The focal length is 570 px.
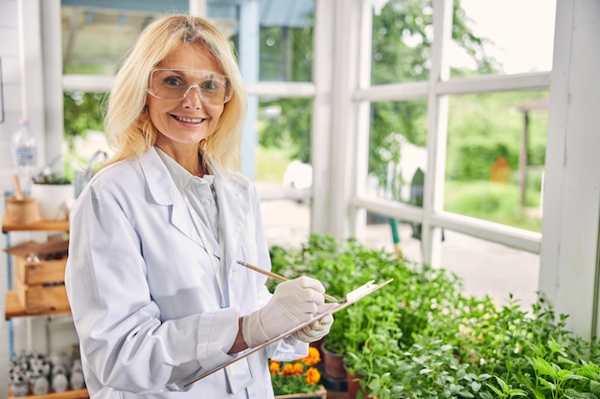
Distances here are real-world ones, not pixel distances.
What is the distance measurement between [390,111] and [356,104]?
0.25 metres

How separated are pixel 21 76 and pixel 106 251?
5.19 feet

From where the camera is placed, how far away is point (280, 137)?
294cm

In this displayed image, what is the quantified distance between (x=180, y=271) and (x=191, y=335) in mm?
161

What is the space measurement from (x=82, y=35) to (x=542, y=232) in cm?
203

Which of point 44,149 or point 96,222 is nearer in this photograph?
point 96,222

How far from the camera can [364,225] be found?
297 centimetres

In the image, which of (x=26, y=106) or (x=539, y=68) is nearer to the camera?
(x=539, y=68)

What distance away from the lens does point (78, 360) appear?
232 centimetres

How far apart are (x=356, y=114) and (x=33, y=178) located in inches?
59.7

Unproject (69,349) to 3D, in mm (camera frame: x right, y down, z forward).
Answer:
(-981, 641, 2445)

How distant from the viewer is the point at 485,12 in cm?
219

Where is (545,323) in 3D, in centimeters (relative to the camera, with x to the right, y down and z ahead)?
(70, 36, 164)

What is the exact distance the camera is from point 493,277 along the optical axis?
664 cm

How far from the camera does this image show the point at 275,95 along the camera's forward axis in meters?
2.85

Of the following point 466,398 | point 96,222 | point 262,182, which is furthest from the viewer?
point 262,182

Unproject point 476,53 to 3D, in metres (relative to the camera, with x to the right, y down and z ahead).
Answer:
(0.72, -0.60, 2.35)

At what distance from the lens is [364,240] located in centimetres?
299

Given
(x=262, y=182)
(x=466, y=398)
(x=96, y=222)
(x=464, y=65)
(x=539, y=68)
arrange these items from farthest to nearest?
(x=262, y=182), (x=464, y=65), (x=539, y=68), (x=466, y=398), (x=96, y=222)

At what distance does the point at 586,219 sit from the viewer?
1612mm

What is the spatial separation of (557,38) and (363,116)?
1301 millimetres

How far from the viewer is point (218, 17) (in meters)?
2.72

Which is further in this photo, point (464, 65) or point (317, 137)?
point (317, 137)
